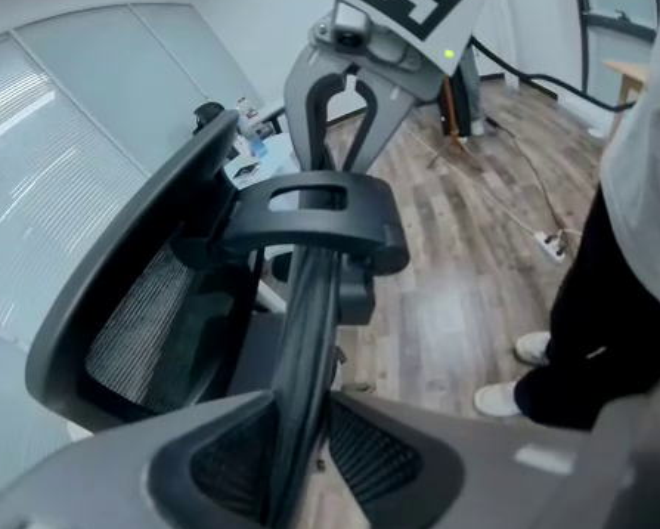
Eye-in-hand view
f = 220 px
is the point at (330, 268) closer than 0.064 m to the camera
no
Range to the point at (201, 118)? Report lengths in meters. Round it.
1.42 m
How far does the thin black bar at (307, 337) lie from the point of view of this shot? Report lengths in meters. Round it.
0.11 m
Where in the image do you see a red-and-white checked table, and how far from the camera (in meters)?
I'd need a view that shows the red-and-white checked table, and this one doesn't.
